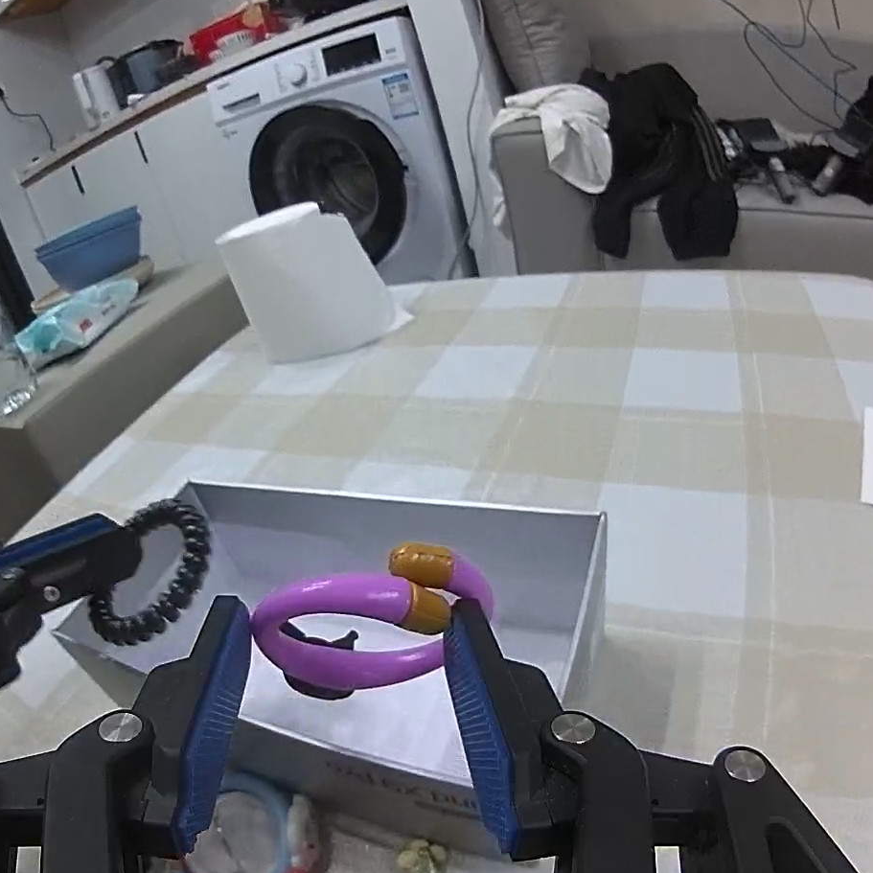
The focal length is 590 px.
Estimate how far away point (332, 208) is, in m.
1.480
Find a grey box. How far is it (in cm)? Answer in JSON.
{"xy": [393, 774], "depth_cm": 12.9}
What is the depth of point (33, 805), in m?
0.062
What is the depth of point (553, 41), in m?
1.067
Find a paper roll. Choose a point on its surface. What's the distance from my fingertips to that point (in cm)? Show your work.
Where the fingertips would meet: pixel (354, 624), depth ≈ 12.9 cm
Paper roll: pixel (313, 294), depth ≈ 48.0 cm
Ahead = object depth − fingertip depth = 48.0 − 12.9 = 35.1 cm
Right of the fingertips ≈ -3.1 cm
Down from the fingertips ≈ -17.6 cm
Straight-line distance = √(ahead² + right² + down²) = √(35.1² + (-3.1)² + (-17.6)²) = 39.4 cm
